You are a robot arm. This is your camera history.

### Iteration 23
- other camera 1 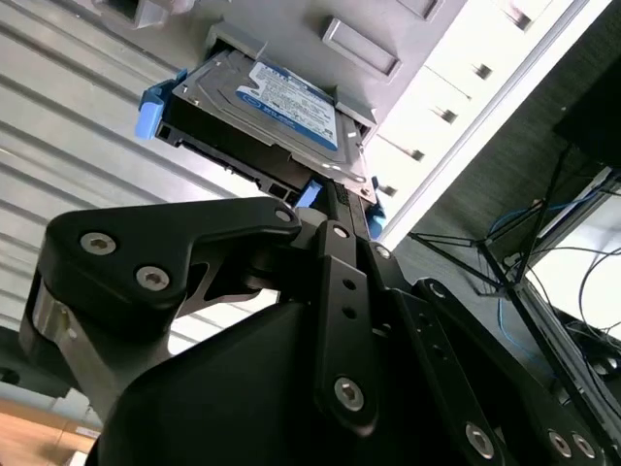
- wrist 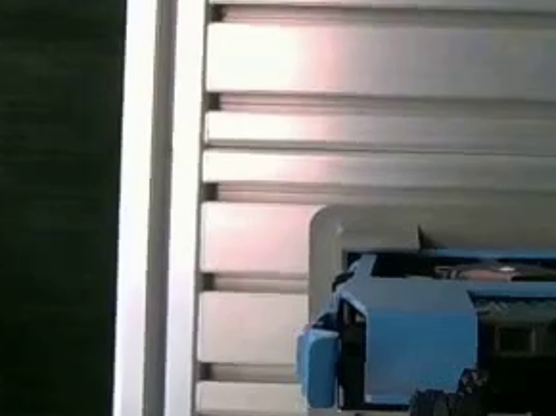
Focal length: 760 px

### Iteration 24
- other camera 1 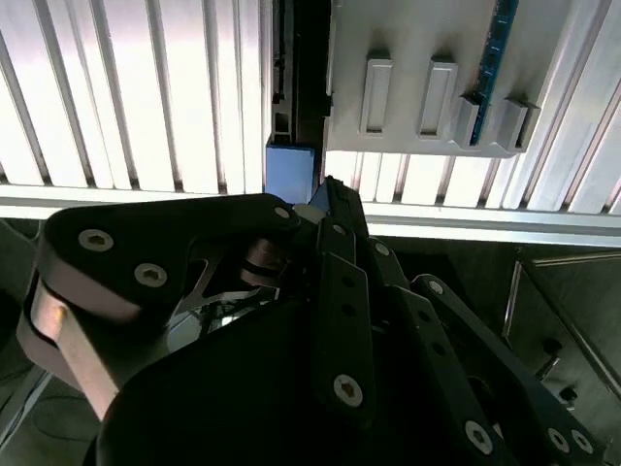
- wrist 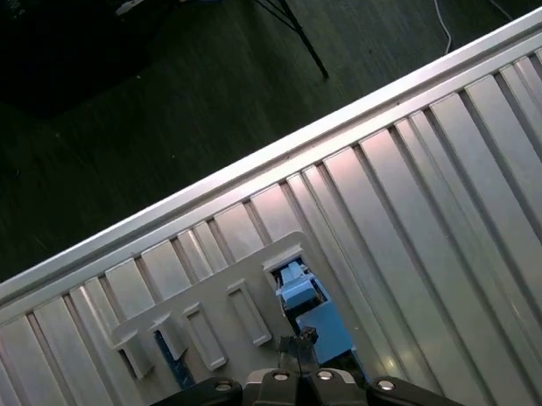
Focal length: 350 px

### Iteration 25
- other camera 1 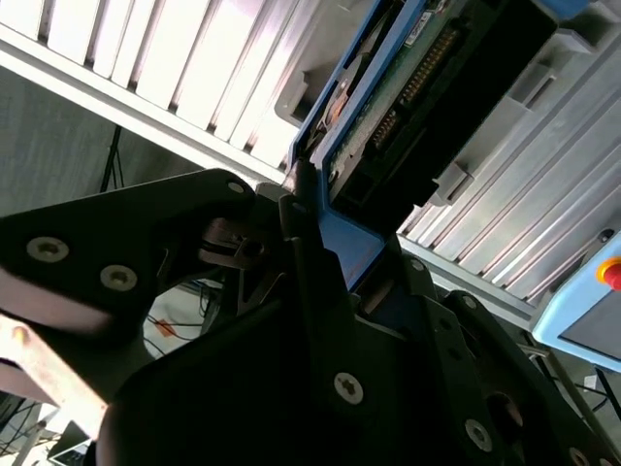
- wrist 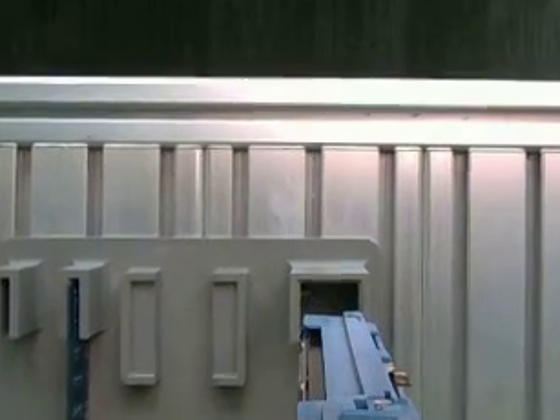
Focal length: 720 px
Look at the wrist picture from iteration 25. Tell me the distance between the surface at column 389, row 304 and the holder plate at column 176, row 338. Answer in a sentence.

The surface at column 389, row 304 and the holder plate at column 176, row 338 are 11.5 centimetres apart.

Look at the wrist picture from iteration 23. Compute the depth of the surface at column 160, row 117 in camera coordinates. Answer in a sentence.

Along the camera's viewing axis, the surface at column 160, row 117 is 35.0 centimetres out.

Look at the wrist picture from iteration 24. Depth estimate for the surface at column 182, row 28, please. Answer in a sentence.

From the lens, the surface at column 182, row 28 is about 120.0 centimetres away.

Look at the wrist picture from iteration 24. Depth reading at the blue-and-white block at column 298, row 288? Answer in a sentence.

The blue-and-white block at column 298, row 288 appears at a camera distance of 17.9 centimetres.

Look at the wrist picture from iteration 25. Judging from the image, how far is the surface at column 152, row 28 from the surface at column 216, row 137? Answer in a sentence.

The direct distance between the surface at column 152, row 28 and the surface at column 216, row 137 works out to 88.6 centimetres.

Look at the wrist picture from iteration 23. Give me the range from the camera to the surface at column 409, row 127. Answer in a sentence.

The distance between the lens and the surface at column 409, row 127 is 32.9 centimetres.

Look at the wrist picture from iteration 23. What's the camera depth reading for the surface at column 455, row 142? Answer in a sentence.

The camera depth at the surface at column 455, row 142 is 32.6 centimetres.

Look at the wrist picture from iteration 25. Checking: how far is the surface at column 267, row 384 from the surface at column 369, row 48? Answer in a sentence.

The surface at column 267, row 384 and the surface at column 369, row 48 sit about 90.2 centimetres from each other.

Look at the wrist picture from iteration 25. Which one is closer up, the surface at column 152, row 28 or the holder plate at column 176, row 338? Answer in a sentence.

Looking at the surface at column 152, row 28 and the holder plate at column 176, row 338, what sits nearer the lens is the holder plate at column 176, row 338.

